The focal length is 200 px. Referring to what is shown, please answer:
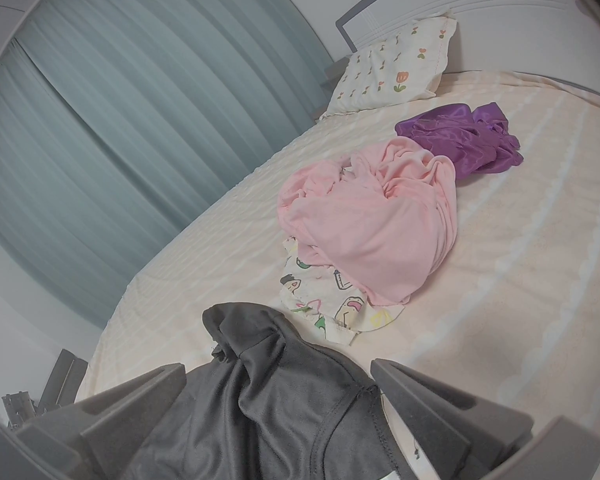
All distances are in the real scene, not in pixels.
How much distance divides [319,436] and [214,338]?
20.3cm

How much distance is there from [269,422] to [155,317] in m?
0.506

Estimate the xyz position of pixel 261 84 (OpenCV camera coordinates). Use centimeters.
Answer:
(-21.9, -102.1, 115.1)

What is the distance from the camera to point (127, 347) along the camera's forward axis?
434 millimetres

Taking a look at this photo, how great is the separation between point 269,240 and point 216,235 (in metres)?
0.313

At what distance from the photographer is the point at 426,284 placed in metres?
0.187

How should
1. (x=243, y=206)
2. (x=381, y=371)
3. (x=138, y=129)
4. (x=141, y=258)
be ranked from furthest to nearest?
(x=141, y=258) > (x=138, y=129) > (x=243, y=206) > (x=381, y=371)

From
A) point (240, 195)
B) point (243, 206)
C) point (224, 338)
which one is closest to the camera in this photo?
point (224, 338)

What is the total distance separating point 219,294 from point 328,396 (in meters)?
0.294

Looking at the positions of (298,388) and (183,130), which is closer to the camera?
(298,388)

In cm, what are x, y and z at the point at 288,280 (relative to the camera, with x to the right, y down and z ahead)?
(-1.4, 5.1, 25.4)

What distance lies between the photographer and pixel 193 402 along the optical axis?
0.645 ft

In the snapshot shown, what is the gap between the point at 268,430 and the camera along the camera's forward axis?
0.141 m

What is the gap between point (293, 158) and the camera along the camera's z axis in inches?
31.52

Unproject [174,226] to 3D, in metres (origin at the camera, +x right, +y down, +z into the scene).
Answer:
(-0.949, -0.120, 1.377)

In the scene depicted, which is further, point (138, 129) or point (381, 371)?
point (138, 129)

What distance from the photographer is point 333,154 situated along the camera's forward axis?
22.72 inches

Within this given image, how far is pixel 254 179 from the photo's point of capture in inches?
35.78

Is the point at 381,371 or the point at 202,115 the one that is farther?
the point at 202,115

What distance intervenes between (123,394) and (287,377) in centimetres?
16.7

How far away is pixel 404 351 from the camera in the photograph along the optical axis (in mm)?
153

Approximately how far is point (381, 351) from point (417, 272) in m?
0.077

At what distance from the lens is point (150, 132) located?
1.050 metres
